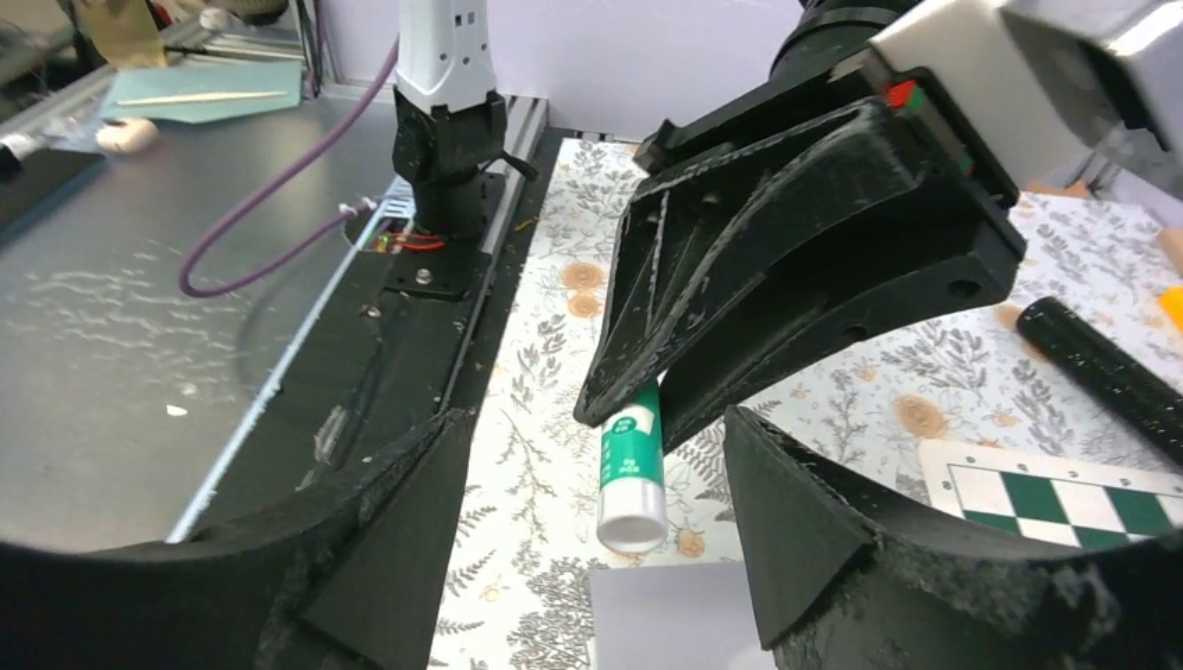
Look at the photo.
1. Any idea how wide the green glue stick at (634, 524) is?
18 millimetres
2. Determine the length of the green glue stick at (634, 524).
44 millimetres
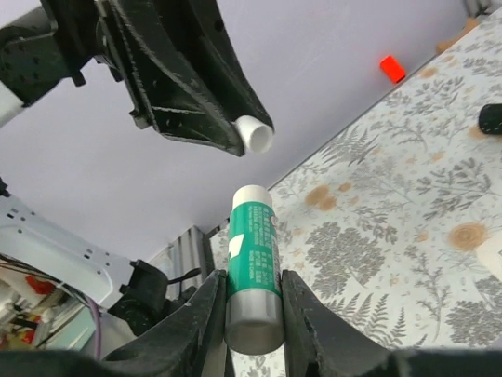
3. Any idea how wide the glue stick at (255, 323) is?
17 millimetres
